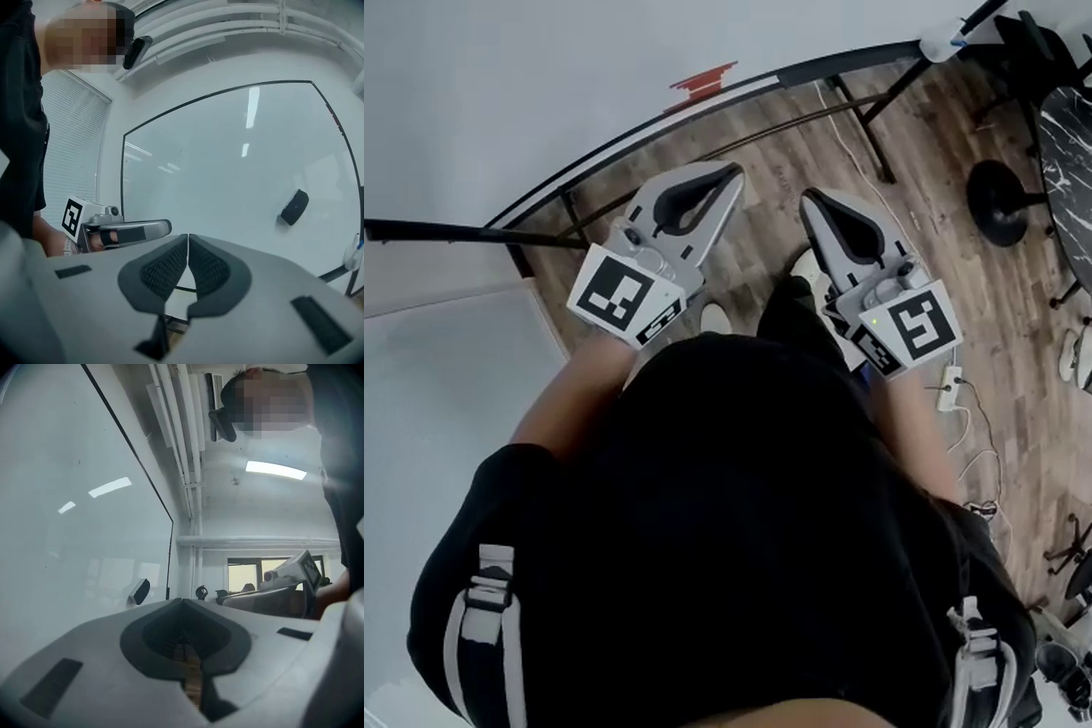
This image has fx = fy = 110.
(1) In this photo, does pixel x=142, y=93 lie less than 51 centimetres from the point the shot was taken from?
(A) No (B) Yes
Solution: A
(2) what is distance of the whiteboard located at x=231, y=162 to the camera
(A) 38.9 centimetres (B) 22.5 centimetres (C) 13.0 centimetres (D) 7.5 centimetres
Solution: A
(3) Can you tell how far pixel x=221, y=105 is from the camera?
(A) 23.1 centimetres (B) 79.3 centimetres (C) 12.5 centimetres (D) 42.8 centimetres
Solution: D
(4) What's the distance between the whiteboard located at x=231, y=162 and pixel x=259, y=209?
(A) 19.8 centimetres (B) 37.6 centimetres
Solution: A
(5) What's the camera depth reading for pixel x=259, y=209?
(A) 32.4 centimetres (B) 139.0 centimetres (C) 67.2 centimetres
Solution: A
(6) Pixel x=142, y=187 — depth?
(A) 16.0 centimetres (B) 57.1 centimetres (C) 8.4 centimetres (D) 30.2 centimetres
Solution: B
